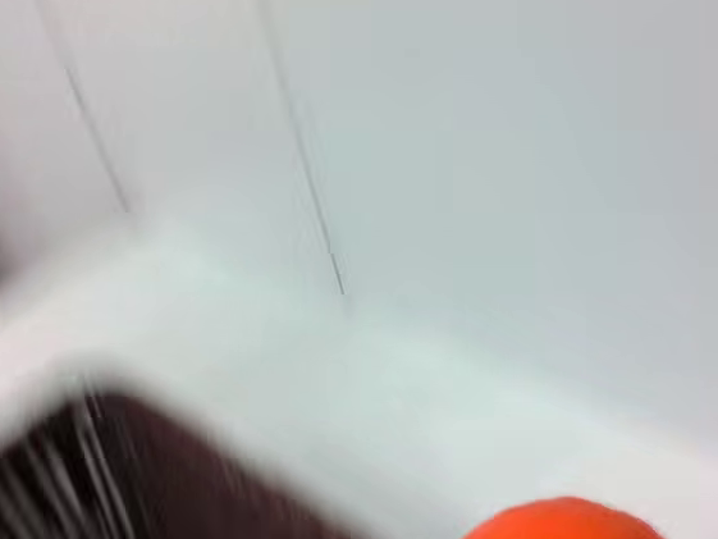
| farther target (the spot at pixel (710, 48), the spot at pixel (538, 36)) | the spot at pixel (538, 36) |
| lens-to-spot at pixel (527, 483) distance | 44.9 cm |
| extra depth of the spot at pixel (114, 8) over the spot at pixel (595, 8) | 24.6 cm |
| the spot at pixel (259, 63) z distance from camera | 51.7 cm |
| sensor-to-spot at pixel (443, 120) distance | 43.7 cm |
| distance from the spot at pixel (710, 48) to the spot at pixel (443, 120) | 15.1 cm |
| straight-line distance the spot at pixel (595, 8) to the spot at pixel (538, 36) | 3.2 cm |
